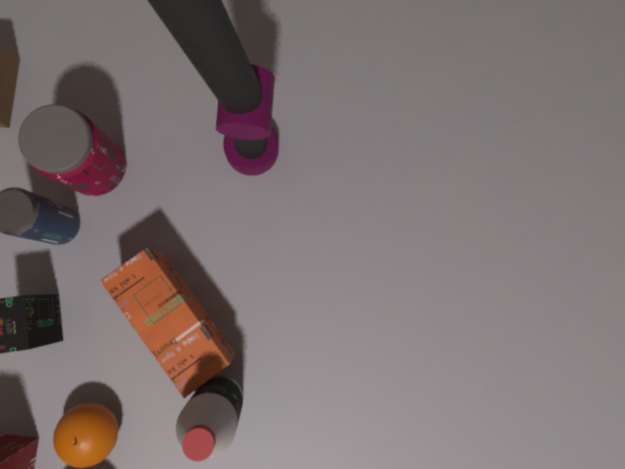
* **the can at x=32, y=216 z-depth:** 57 cm
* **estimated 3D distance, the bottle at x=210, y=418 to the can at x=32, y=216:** 29 cm
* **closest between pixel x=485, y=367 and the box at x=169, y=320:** the box at x=169, y=320
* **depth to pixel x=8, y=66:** 69 cm
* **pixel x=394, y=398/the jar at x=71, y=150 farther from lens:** pixel x=394, y=398
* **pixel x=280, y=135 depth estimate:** 73 cm
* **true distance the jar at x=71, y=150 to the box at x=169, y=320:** 22 cm
